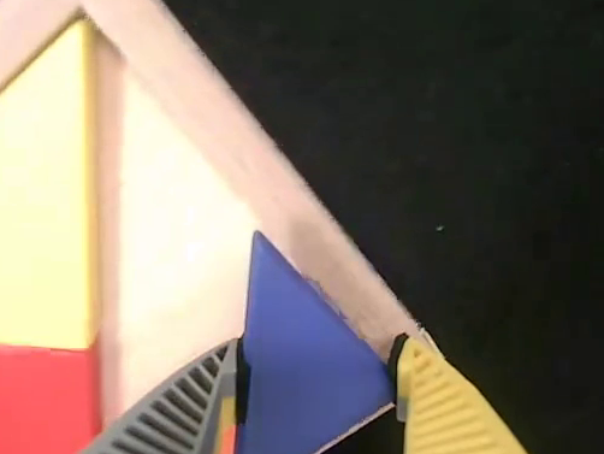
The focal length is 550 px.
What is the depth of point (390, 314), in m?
0.143
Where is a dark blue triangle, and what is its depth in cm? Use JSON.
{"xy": [297, 342], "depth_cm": 12.2}
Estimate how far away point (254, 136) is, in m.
0.123
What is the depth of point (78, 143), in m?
0.120
